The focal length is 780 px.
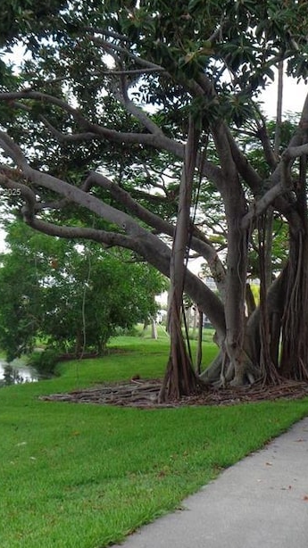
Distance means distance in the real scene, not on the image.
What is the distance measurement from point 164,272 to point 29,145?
3.75 m

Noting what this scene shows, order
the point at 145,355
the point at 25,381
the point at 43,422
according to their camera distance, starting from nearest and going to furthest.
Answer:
the point at 43,422, the point at 25,381, the point at 145,355

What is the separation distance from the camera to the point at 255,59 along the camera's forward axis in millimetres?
7999

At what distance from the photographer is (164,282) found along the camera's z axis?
31462mm

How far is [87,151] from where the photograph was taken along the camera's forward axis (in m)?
15.7

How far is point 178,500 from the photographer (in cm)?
632

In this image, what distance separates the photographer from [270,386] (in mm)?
14154

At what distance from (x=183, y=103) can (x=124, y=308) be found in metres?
16.7

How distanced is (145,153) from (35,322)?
10943 mm

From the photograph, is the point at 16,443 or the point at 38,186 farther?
the point at 38,186

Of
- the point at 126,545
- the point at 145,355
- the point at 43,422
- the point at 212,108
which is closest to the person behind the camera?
the point at 126,545

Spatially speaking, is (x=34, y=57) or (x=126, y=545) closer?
(x=126, y=545)

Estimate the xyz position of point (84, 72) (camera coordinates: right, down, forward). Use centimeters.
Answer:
(-117, -337, 1295)

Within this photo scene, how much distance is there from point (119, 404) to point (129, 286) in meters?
14.0

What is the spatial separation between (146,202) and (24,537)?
591 inches

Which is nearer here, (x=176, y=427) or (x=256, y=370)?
(x=176, y=427)

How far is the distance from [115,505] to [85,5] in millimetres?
5692

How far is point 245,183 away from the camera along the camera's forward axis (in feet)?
50.4

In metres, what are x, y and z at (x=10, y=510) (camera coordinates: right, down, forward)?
(-1.05, 1.72, 6.02)

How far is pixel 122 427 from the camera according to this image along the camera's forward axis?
1042 centimetres

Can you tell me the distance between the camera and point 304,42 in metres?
8.18

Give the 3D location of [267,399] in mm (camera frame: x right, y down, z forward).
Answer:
(1882, 2062, 13203)

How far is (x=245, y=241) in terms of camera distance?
46.4ft
